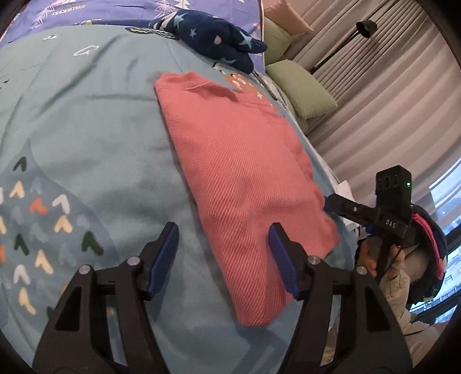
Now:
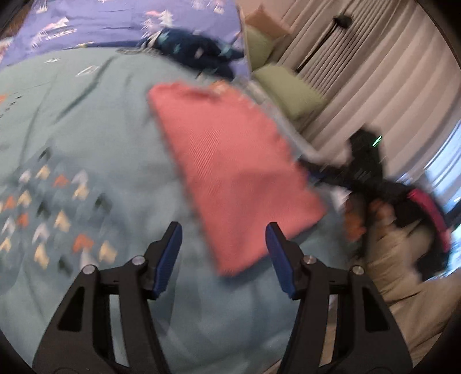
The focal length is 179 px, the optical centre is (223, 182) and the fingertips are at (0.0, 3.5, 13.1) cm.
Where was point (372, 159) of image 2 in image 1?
[402, 202]
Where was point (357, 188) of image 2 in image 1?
[376, 232]
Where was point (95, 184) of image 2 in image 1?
[80, 206]
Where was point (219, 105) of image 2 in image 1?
[237, 104]
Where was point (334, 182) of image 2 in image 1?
[356, 219]
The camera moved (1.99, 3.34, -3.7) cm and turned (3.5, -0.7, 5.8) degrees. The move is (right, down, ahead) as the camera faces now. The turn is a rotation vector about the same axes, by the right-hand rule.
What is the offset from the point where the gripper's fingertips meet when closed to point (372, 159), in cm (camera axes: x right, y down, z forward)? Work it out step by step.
In image 1: (402, 202)
Lens distortion: too large to triangulate
Depth ≈ 18.5 cm
Right of the camera ≈ 21.1 cm
Down from the camera ≈ -3.3 cm
Offset = (right, down, depth) − fingertips = (21.1, -3.3, 18.5) − (0.0, 3.5, 13.1) = (21.1, -6.8, 5.4) cm
Would the fingertips close on that exact spot? no
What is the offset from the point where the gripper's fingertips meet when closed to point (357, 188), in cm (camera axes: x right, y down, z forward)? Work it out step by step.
In image 1: (376, 232)
Lens distortion: too large to triangulate
Depth ≈ 19.1 cm
Right of the camera ≈ 18.1 cm
Down from the camera ≈ 0.8 cm
Offset = (right, down, depth) − fingertips = (18.1, 0.8, 19.1) − (0.0, 3.5, 13.1) = (18.1, -2.7, 6.0) cm
Would the fingertips close on that exact spot? no
